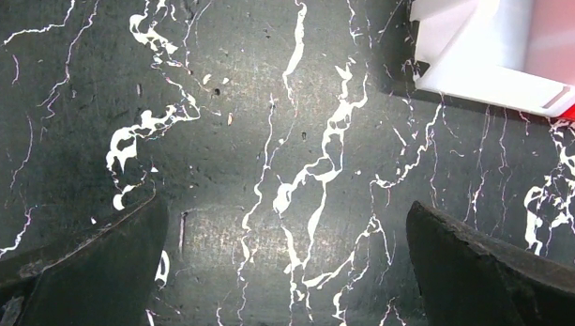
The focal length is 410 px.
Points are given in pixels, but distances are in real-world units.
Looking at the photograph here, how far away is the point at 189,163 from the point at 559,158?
0.305m

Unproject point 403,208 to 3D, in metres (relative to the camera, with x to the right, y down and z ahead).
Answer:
(0.087, 0.033, 0.302)

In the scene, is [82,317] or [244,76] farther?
[244,76]

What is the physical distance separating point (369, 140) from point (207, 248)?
0.437 feet

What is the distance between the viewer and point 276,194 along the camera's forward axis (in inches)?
10.77

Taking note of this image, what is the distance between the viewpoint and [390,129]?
29.3 cm

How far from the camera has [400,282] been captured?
1.005 ft

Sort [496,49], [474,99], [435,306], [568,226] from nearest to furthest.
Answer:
1. [435,306]
2. [474,99]
3. [496,49]
4. [568,226]

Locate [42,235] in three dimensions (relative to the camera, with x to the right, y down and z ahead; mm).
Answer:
(-143, 42, 237)

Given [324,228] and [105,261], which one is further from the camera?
[324,228]

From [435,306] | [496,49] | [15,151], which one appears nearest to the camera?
[435,306]

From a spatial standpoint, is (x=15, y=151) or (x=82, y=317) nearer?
(x=82, y=317)

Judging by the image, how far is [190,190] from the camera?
0.846 feet

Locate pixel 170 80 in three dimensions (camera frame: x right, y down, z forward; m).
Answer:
(-0.072, -0.051, 0.249)

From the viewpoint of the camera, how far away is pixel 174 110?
0.822 ft

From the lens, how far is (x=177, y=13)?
0.246 m

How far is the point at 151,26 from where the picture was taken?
0.796ft

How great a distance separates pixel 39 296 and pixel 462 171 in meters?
0.301

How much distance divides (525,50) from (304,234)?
229mm

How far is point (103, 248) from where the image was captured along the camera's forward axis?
10.0 cm

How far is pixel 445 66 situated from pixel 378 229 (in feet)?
0.404

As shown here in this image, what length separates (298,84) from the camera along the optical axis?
0.889 feet

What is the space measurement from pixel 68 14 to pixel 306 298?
9.22 inches
